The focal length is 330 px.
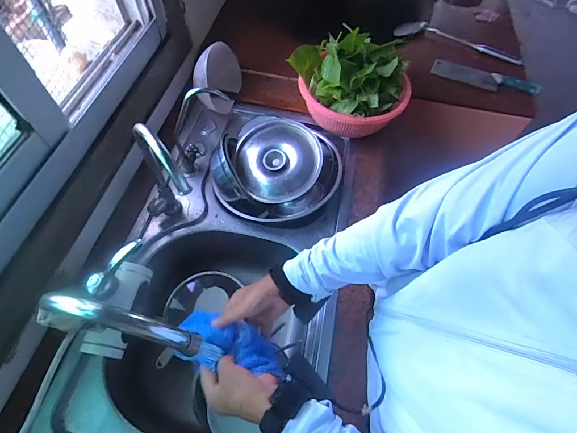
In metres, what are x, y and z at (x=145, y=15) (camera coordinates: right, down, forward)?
(-0.316, -0.444, 0.724)

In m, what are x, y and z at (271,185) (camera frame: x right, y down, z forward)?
(-0.036, -0.066, 0.700)

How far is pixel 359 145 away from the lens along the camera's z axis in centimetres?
79.0

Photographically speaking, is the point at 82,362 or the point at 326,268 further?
the point at 82,362

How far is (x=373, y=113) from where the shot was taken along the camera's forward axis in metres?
0.69

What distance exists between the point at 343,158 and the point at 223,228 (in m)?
0.31

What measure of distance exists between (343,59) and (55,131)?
0.56m

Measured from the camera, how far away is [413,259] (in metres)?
0.39

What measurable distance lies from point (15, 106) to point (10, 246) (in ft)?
0.83

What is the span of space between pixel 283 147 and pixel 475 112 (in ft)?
1.68

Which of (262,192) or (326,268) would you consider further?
(262,192)

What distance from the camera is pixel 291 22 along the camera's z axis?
3.911 feet

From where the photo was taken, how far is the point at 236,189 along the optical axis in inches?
26.75

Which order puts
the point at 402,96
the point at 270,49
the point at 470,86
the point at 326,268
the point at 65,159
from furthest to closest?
1. the point at 270,49
2. the point at 470,86
3. the point at 402,96
4. the point at 65,159
5. the point at 326,268

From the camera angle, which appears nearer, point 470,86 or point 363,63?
point 363,63

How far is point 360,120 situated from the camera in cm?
69.1

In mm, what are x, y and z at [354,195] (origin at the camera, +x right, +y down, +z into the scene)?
(144, -45, 716)

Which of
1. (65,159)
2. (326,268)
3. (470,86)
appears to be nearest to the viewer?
(326,268)

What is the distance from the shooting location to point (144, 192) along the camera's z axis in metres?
0.70

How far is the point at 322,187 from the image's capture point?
0.78 meters

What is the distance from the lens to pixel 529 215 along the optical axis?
0.26 meters

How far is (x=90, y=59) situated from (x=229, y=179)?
0.39 meters

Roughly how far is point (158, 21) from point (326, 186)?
53.5cm
